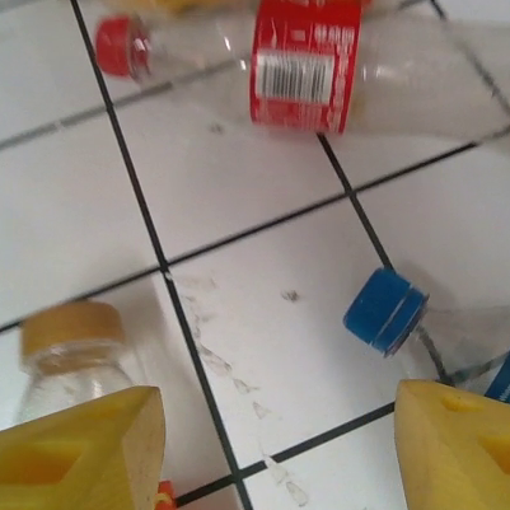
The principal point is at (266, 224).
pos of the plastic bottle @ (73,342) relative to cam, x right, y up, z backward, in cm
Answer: (-7.4, -4.5, -19.1)
